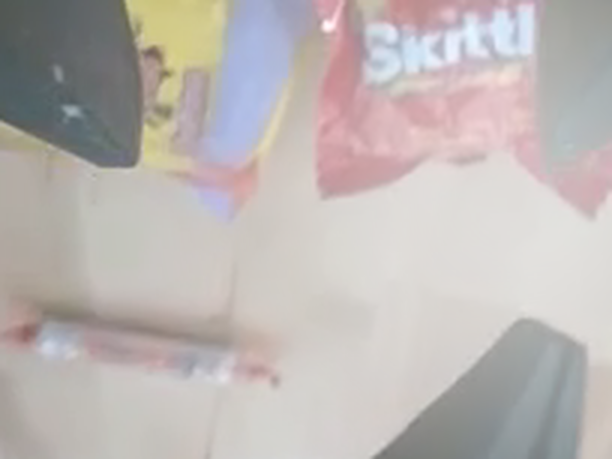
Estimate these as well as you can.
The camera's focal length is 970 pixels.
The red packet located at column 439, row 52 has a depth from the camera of 0.210 meters.
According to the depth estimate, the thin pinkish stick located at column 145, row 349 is 0.320 meters from the camera.
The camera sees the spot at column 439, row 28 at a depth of 0.208 meters.
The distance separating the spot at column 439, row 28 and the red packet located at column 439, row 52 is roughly 0.005 meters.
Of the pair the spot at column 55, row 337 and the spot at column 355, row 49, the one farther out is the spot at column 55, row 337.
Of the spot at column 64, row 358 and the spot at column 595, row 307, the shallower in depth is the spot at column 595, row 307.
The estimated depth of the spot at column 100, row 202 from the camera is 0.284 meters.
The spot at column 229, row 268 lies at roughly 0.296 meters from the camera.
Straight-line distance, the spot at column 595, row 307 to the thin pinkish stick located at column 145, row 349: 0.144 meters.
